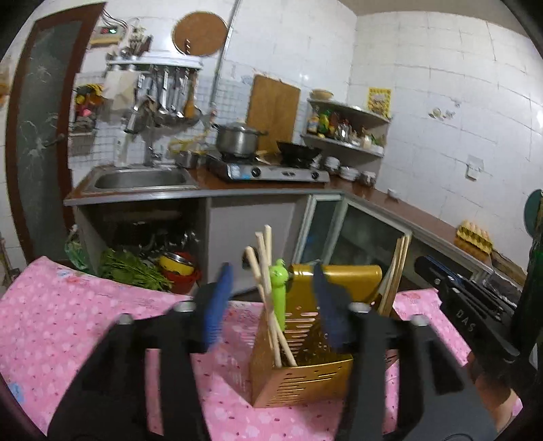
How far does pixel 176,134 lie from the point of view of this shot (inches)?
Close to 44.7 inches.
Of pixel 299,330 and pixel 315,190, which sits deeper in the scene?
Pixel 315,190, by depth.
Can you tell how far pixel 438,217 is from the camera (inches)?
About 49.5 inches.
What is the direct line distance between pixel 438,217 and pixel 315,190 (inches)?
42.0 inches
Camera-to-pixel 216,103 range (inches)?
The depth is 47.6 inches.
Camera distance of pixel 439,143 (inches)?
It's roughly 46.0 inches from the lens.
